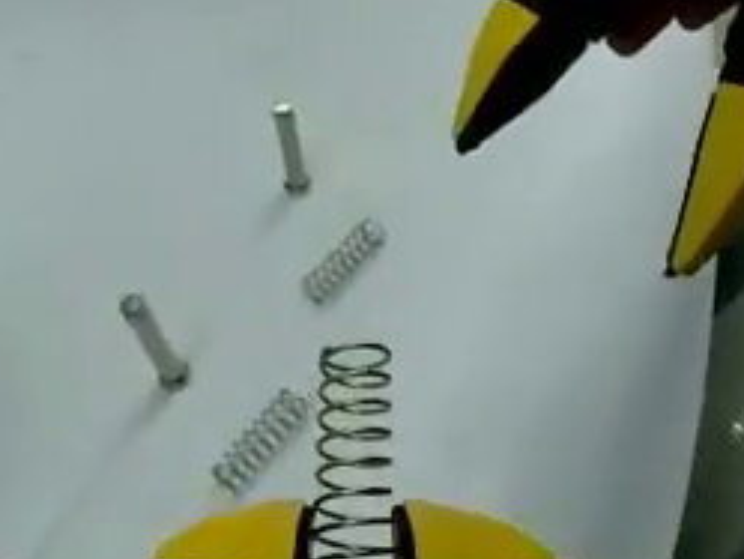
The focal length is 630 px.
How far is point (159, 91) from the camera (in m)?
0.466
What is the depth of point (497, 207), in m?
0.345
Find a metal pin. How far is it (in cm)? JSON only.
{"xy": [171, 366], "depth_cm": 27.5}
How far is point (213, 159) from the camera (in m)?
0.399
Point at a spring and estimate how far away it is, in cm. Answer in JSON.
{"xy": [330, 276], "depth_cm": 31.6}
